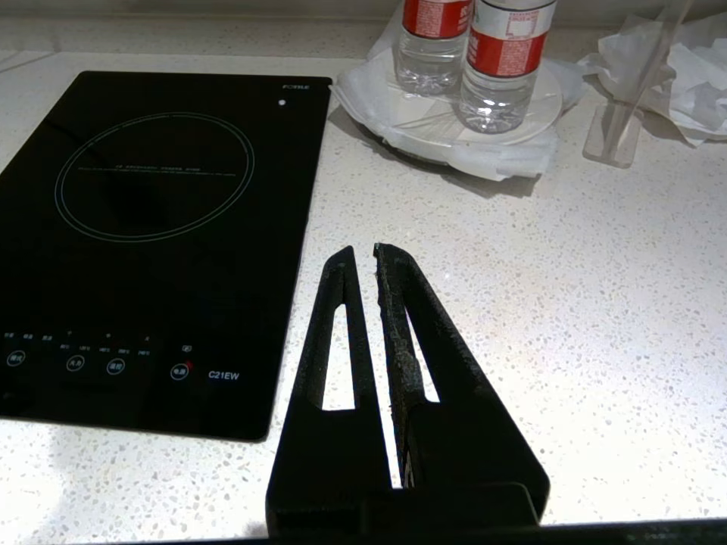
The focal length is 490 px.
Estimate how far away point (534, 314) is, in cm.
37.1
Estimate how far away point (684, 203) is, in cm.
44.1
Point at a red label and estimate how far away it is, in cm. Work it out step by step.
Position in the image: (499, 57)
Edge pixels: (467, 51), (540, 56)
Size in the image = sqrt((540 - 467)^2 + (56 - 51)^2) = 73 px
Actual size: about 5.9 cm
Depth = focal length * actual size / size in the image = 490 * 5.9 / 73 = 39.6 cm
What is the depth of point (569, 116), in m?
0.52
